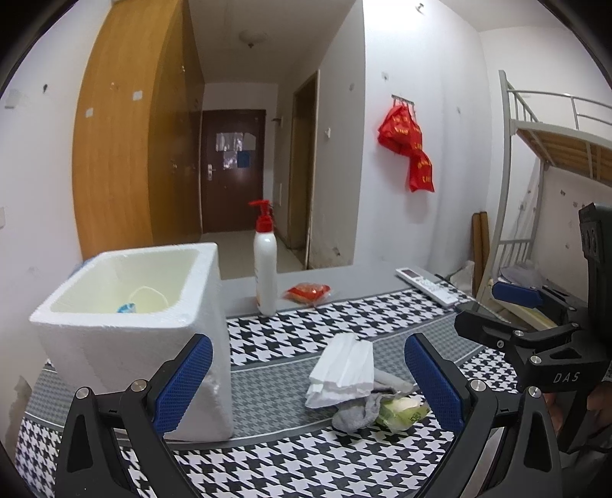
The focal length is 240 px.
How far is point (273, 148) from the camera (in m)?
3.461
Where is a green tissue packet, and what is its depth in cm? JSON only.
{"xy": [404, 410], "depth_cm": 18.9}
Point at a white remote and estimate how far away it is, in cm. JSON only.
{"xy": [428, 285], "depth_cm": 50.4}
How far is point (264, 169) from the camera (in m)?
3.554
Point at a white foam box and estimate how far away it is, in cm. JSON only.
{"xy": [134, 326], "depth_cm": 11.6}
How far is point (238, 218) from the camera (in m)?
3.714
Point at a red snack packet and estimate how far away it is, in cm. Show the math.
Pixel: (308, 293)
Edge pixels: (284, 293), (327, 295)
Span in pixels = √((327 - 284)² + (295 - 293)²) = 43 px
True span ≈ 8.6 cm
Depth = focal length · true span / span in pixels = 240 · 8.6 / 43 = 48.0 cm
